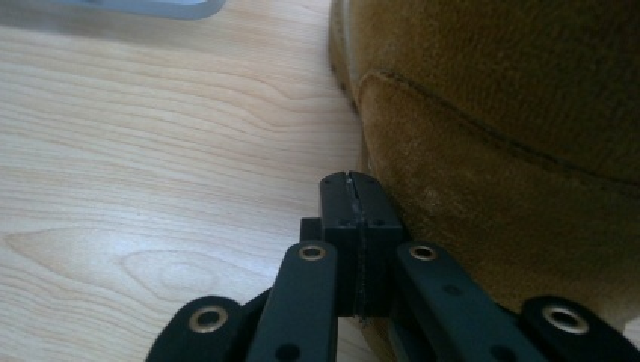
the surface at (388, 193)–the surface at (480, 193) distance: 25 millimetres
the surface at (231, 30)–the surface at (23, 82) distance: 140 millimetres
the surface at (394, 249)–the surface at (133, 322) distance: 116 millimetres
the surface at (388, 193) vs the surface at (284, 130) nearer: the surface at (388, 193)
